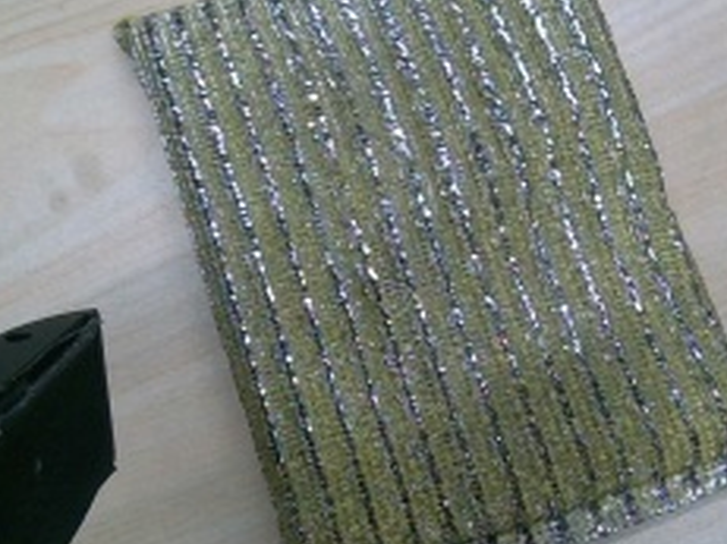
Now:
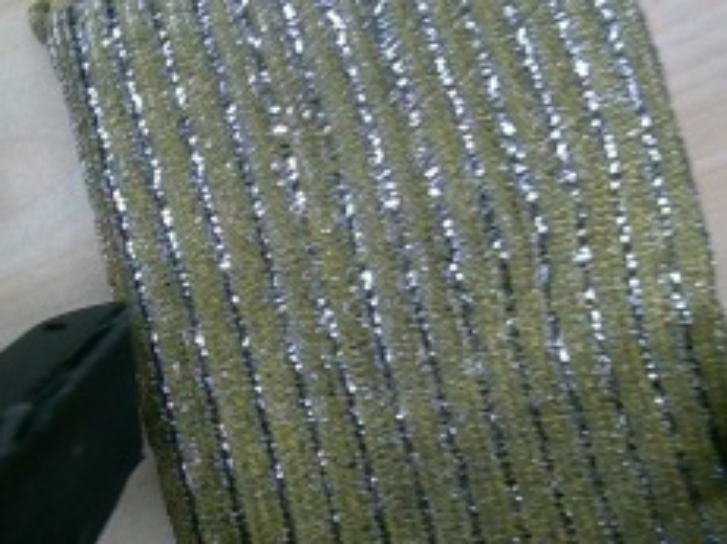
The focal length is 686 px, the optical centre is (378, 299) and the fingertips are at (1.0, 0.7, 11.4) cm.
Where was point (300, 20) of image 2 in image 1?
[324, 15]
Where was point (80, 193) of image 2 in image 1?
[158, 165]
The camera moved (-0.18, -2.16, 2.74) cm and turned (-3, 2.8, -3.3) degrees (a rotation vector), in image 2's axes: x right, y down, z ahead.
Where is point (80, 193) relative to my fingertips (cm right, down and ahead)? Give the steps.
Same point in image 1: (158, 165)
Lens distortion: small
Corrected for the turn = (158, 165) rotated by (3, -2.8, 3.3) degrees = (127, 111)
Shift in y = 111 − 193 = -82 px
Pixels from centre = 111 − 299 = -188 px
Depth = (focal length × move down − pixels from centre × move ahead) / shift = (686 × (-2.16) − (-188) × 2.74) / (-82) = (-1481.76 − (-515.12)) / (-82) = -966.64 / (-82) = 11.8 cm
Right of the camera = (x − centre x) × depth / focal length = (80 − 378) × 11.8 / 686 = -5.1 cm
Down from the camera = (y − centre y) × depth / focal length = (193 − 299) × 11.8 / 686 = -1.8 cm
Offset = (right, down, depth) − fingertips = (-5.1, -1.8, 11.8) − (1.0, 0.7, 11.4) = (-6.1, -2.5, 0.4) cm
Between the fingers? no
